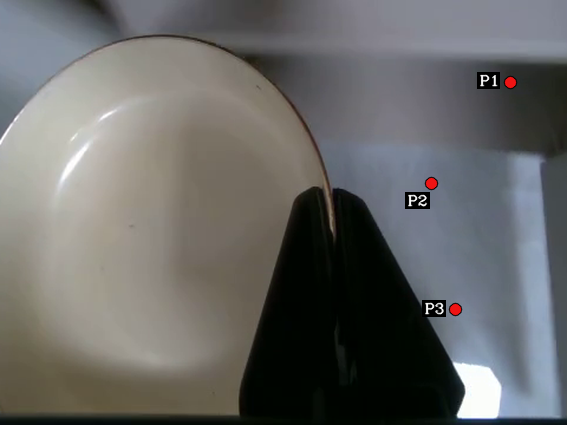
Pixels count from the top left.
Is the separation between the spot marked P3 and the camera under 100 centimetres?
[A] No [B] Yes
[B] Yes
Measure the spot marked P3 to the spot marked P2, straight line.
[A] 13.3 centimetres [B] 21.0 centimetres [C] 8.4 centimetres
[B] 21.0 centimetres
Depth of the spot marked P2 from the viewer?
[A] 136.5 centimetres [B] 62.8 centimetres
[B] 62.8 centimetres
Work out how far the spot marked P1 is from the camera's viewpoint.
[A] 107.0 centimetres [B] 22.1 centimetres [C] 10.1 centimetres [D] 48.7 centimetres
[D] 48.7 centimetres
